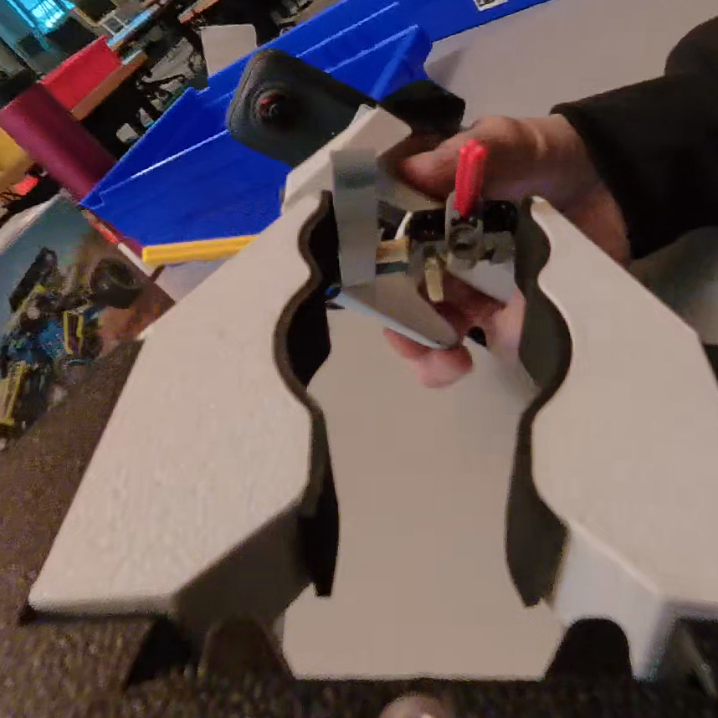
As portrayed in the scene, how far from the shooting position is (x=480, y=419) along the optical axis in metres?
0.31

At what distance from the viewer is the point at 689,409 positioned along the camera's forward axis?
8.2cm

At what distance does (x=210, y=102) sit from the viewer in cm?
74.8

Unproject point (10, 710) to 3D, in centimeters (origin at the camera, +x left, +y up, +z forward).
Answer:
(2.8, -2.8, 6.2)

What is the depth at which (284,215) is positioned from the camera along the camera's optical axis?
0.403 feet

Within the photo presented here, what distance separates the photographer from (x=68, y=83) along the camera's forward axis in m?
2.09

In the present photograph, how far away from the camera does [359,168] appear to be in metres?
0.12

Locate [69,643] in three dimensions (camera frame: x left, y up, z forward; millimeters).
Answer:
(25, -24, 66)

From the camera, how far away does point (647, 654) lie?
6.7cm

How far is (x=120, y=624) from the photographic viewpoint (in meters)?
0.07

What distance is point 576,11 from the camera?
0.54 metres
